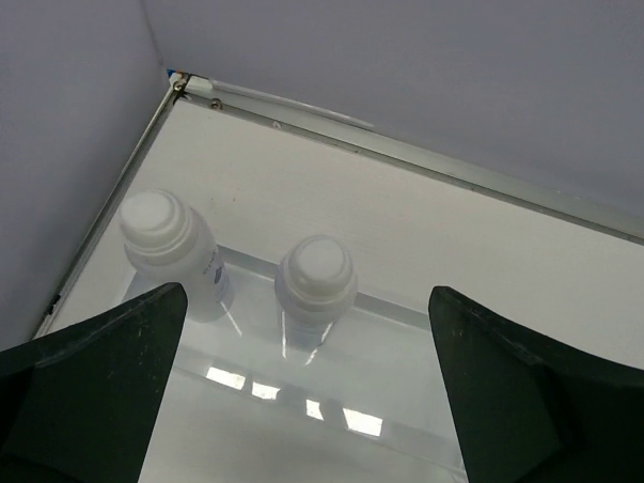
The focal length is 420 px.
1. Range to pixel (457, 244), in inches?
14.2
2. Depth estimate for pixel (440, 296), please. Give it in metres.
0.138
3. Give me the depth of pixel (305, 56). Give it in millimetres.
355
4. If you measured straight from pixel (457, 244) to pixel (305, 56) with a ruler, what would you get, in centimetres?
20.7
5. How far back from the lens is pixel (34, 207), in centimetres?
30.6
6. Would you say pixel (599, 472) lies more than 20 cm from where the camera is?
No.
